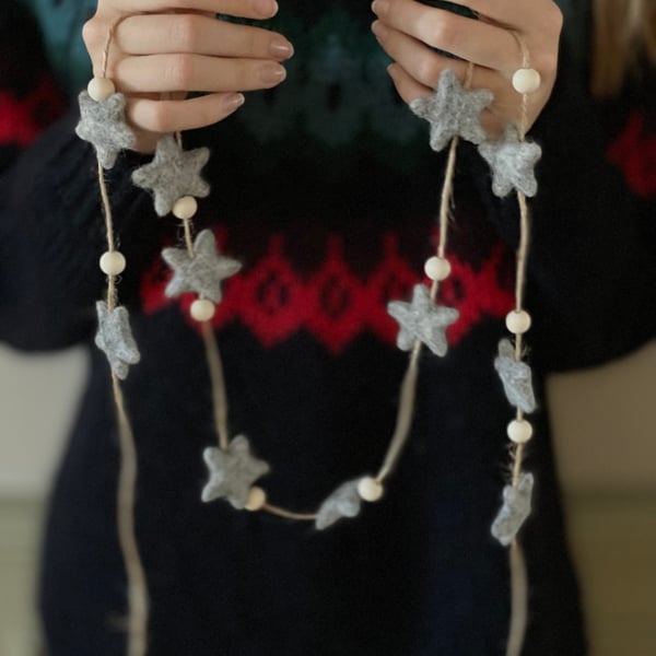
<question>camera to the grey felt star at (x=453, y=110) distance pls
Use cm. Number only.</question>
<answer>61.2</answer>
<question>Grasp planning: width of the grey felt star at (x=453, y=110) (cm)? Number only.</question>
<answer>3.8</answer>
